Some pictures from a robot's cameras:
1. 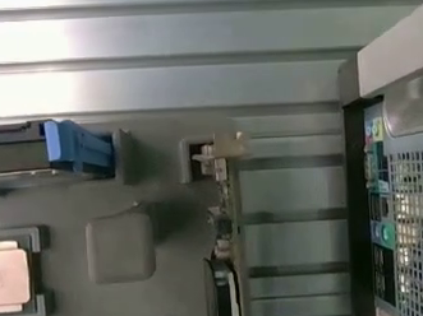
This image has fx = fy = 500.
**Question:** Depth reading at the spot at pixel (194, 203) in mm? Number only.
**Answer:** 363

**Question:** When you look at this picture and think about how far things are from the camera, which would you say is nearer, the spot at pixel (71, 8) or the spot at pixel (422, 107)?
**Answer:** spot at pixel (422, 107)

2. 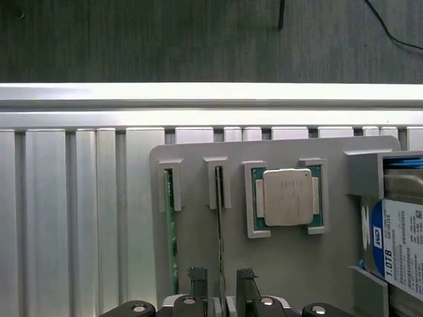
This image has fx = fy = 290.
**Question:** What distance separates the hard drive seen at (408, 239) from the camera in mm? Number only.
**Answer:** 185

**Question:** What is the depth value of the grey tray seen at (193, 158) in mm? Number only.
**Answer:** 233

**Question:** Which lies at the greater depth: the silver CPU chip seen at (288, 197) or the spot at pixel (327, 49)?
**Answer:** spot at pixel (327, 49)

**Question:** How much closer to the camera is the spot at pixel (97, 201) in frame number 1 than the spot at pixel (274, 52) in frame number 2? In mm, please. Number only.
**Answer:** 761

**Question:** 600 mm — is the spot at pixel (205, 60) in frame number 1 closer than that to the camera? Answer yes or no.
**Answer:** Yes.

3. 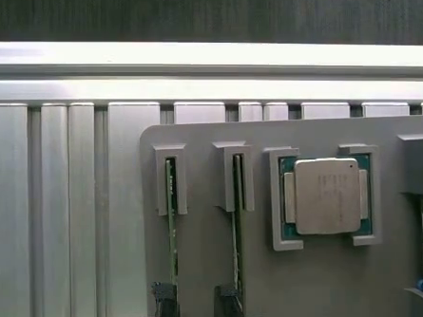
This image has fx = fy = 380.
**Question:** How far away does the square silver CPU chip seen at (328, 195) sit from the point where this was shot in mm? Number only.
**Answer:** 219

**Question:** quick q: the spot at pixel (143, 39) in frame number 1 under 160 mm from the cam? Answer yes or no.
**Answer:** No.

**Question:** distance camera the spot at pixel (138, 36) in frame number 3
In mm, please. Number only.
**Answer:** 1045

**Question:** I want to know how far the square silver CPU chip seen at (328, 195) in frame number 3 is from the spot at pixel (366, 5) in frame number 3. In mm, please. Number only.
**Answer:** 1134

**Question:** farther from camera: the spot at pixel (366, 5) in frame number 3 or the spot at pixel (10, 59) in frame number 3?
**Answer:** spot at pixel (366, 5) in frame number 3

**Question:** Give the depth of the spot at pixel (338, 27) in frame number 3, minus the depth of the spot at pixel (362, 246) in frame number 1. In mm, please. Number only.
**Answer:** 791

